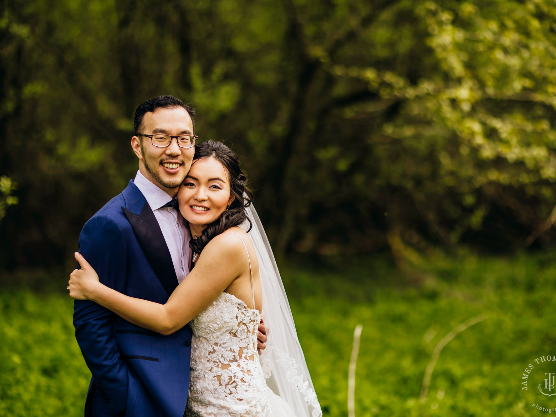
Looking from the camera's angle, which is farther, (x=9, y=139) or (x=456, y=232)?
(x=456, y=232)

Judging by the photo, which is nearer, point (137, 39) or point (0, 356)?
point (0, 356)

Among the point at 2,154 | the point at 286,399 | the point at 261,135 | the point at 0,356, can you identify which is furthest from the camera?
the point at 261,135

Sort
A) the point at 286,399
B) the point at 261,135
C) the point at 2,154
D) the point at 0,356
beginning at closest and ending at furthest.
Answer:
the point at 286,399 < the point at 0,356 < the point at 2,154 < the point at 261,135

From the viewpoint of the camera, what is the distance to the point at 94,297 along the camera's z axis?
82.0 inches

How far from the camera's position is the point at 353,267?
1009 cm

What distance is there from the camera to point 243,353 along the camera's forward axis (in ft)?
7.89

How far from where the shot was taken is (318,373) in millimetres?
5592

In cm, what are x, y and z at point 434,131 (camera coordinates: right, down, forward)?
(259, -127, 788)

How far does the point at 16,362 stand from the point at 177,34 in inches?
215

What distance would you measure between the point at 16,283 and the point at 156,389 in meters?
6.52

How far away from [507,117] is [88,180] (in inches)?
270

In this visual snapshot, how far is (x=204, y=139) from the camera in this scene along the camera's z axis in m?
7.42

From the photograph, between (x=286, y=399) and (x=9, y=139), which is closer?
(x=286, y=399)

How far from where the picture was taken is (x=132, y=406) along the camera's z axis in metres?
2.10

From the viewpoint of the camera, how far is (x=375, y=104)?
27.8 feet

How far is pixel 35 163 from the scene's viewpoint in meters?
7.35

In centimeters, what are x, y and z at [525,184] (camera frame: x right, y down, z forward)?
(439, -43, 844)

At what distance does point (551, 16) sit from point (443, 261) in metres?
5.89

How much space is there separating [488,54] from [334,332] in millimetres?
4305

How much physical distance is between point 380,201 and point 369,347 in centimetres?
423

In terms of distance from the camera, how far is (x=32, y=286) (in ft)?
24.8

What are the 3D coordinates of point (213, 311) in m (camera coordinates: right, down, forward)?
(-0.32, 0.51, 2.33)
